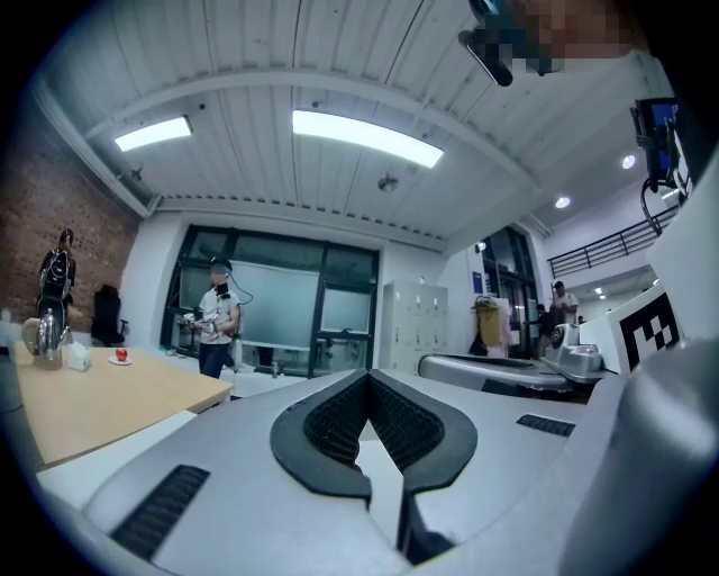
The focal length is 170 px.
When you look at this picture and think about how far things are from the camera, which would you say is nearer, the spot at pixel column 461, row 278 or the spot at pixel column 398, row 333? Answer in a sentence.
Between the spot at pixel column 461, row 278 and the spot at pixel column 398, row 333, the one that comes first in depth is the spot at pixel column 398, row 333.
When you look at this picture and think about how far things are from the camera, which would you say is nearer, the spot at pixel column 457, row 261 or the spot at pixel column 337, row 219? Answer in a sentence.
Between the spot at pixel column 457, row 261 and the spot at pixel column 337, row 219, the one that comes first in depth is the spot at pixel column 337, row 219.
When you look at this picture and think about how far things are from the camera, which would you say is nearer, the spot at pixel column 358, row 298 or the spot at pixel column 381, row 329? Answer in a sentence.
Between the spot at pixel column 358, row 298 and the spot at pixel column 381, row 329, the one that comes first in depth is the spot at pixel column 381, row 329.
Give the depth of the spot at pixel column 488, row 173 relative to the camera. Answer in a sentence.
In this image, the depth of the spot at pixel column 488, row 173 is roughly 1.47 m.
In three-dimensional space, how far apart are the spot at pixel column 358, row 298 and the spot at pixel column 461, row 278? Answer in a sentence.
The distance separating the spot at pixel column 358, row 298 and the spot at pixel column 461, row 278 is roughly 2.05 m.
